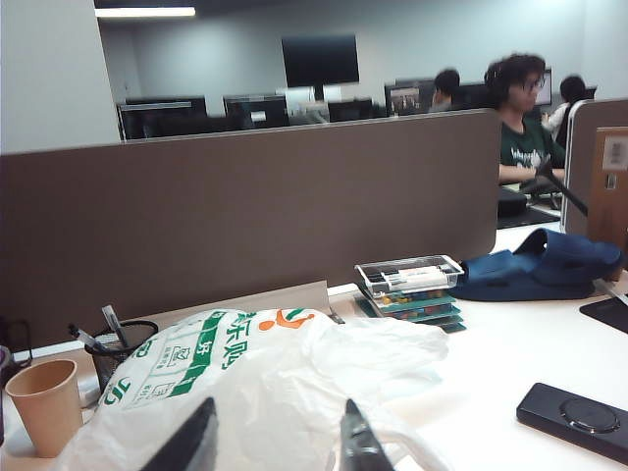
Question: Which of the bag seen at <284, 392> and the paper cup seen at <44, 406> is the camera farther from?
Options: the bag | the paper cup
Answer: the paper cup

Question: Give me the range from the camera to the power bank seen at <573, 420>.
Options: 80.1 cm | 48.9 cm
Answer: 48.9 cm

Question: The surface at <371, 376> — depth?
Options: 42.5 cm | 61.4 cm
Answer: 61.4 cm

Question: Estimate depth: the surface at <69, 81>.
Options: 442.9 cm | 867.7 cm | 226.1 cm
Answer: 226.1 cm

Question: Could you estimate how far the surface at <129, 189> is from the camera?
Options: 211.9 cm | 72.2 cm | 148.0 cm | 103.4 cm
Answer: 72.2 cm

